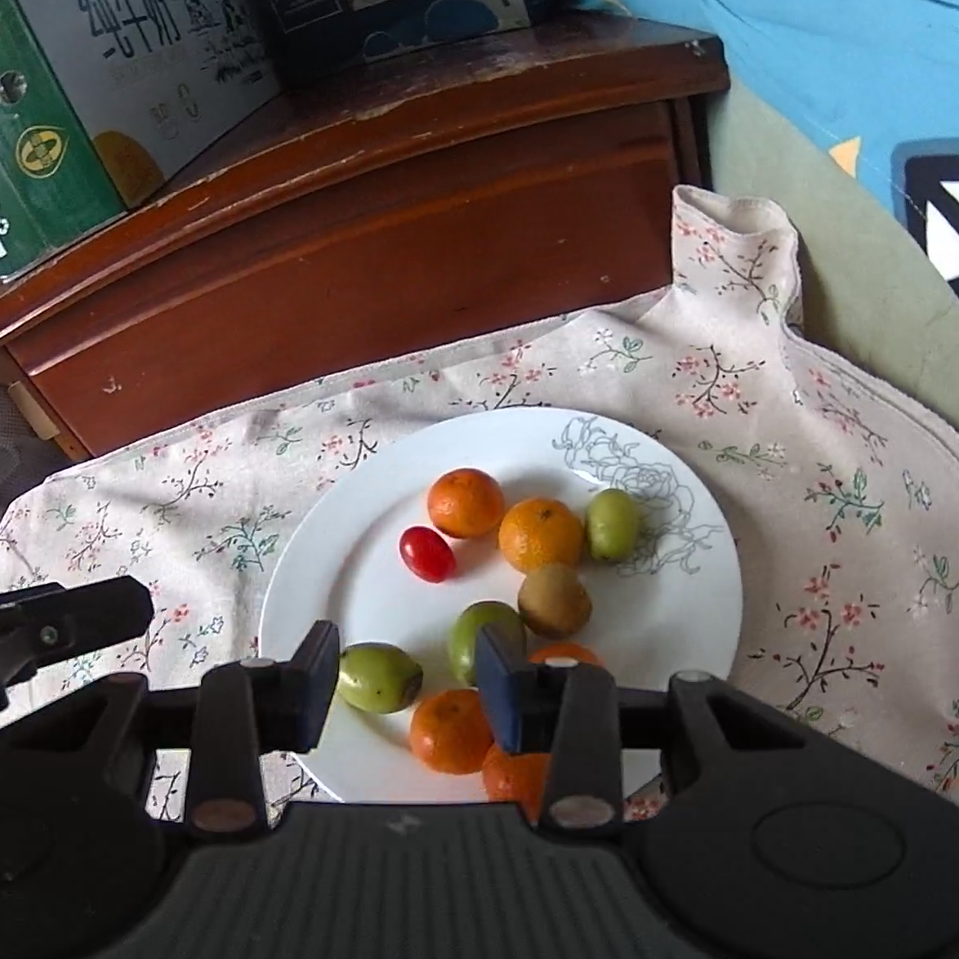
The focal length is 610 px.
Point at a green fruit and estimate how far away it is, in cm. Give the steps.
Position in the image: (380, 677)
Opposite edges: (377, 716), (384, 642)
Span in pixels = sqrt((384 - 377)^2 + (716 - 642)^2) = 74 px
Real span: about 2.9 cm
Depth = focal length * real span / span in pixels = 610 * 2.9 / 74 = 23.9 cm
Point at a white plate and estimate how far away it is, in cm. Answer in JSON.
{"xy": [697, 622], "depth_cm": 20.4}
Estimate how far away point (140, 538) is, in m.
0.360
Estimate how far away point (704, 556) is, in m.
0.219
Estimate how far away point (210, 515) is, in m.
0.350
